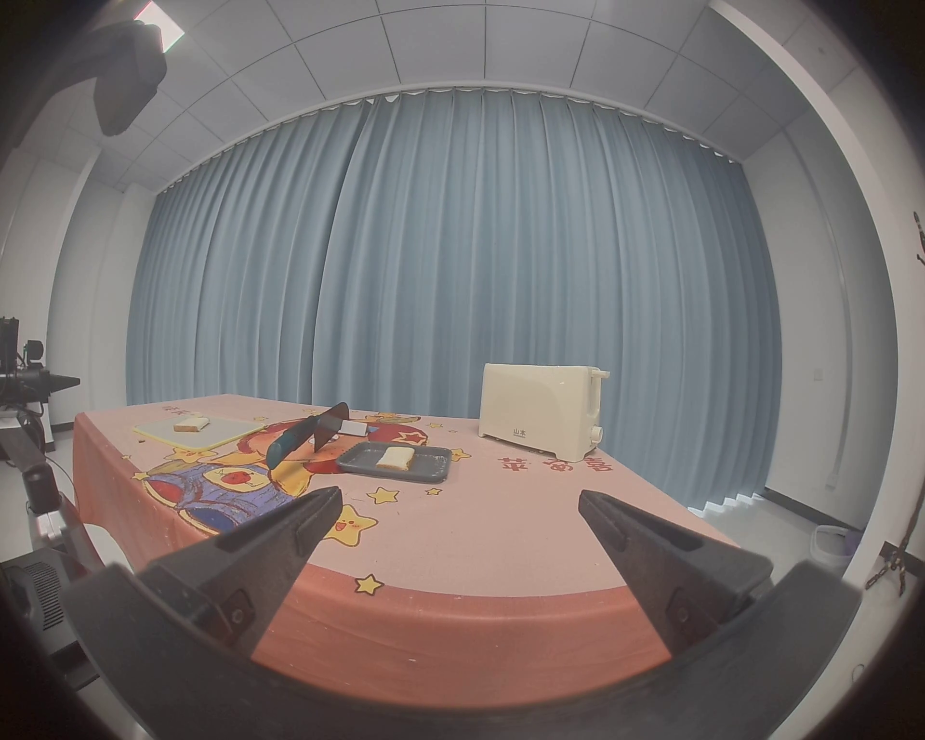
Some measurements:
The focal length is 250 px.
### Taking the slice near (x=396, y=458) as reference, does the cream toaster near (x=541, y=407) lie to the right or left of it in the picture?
right

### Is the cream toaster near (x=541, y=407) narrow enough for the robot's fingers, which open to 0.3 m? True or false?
true

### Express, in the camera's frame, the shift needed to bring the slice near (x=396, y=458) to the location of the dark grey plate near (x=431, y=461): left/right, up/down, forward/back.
right: 0.047 m, down: 0.013 m, forward: 0.030 m

